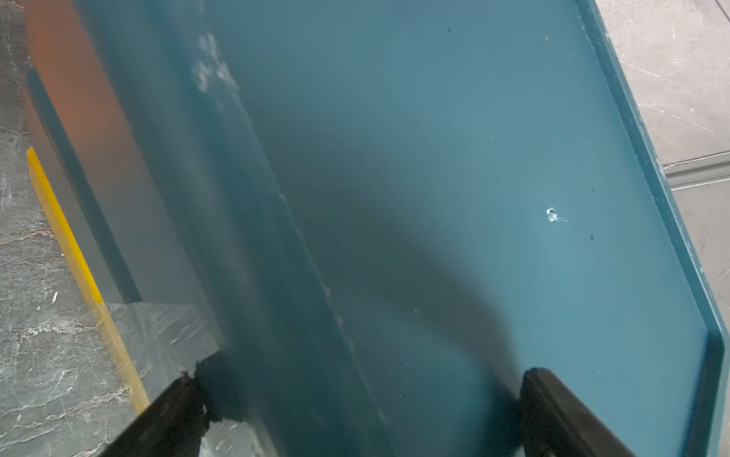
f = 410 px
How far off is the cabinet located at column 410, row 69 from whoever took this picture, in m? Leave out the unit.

0.098

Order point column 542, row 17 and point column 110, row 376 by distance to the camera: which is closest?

point column 542, row 17

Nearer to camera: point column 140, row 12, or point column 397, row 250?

point column 140, row 12

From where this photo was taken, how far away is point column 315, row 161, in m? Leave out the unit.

0.080

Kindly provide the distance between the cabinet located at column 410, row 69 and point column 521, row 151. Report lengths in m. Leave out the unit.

0.046

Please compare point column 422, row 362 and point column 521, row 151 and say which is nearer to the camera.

point column 422, row 362

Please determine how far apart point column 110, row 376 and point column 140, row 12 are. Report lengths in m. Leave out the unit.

0.236

